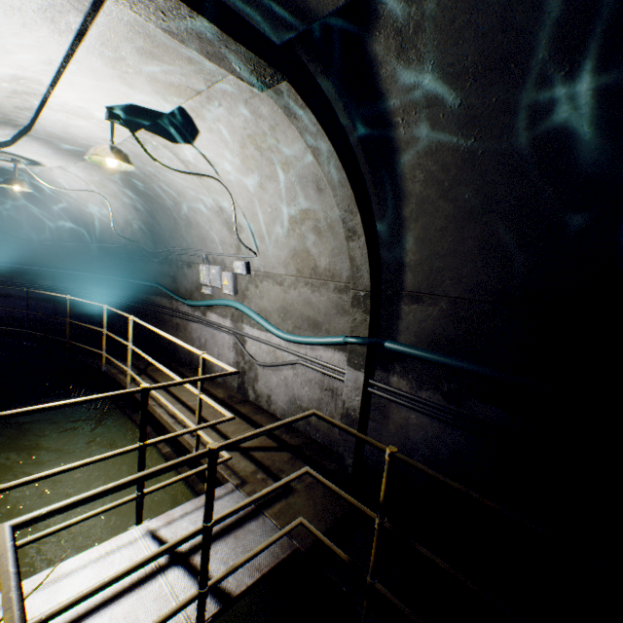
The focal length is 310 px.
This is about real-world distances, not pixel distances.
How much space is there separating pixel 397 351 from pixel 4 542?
119 inches

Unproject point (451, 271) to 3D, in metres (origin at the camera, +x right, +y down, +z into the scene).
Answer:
(1.31, -0.38, 2.92)

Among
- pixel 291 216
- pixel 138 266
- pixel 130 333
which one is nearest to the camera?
pixel 291 216

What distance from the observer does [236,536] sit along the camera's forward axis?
2.72 meters

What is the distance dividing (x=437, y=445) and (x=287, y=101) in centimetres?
344

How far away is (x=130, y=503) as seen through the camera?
13.7ft

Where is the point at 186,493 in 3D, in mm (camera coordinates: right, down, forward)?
(-1722, 2500, 4289)

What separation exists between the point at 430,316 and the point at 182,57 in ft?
9.85

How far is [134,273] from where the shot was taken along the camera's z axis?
778 centimetres

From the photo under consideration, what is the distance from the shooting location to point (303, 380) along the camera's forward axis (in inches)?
179

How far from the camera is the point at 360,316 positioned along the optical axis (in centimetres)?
352

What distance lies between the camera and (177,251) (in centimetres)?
671

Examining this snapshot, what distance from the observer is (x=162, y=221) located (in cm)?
645

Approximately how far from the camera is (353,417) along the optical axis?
3688mm

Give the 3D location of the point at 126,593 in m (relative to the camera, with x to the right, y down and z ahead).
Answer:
(-1.29, 1.96, 2.17)

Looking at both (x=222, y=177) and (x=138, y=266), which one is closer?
(x=222, y=177)

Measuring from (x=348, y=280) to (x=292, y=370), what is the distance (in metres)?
1.72

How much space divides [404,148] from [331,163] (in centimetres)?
62

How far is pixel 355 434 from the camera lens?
222 centimetres

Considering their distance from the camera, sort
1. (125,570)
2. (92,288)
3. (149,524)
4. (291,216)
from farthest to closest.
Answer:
(92,288), (291,216), (149,524), (125,570)

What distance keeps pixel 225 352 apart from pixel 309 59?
4.84 meters

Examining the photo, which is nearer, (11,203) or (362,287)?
(362,287)
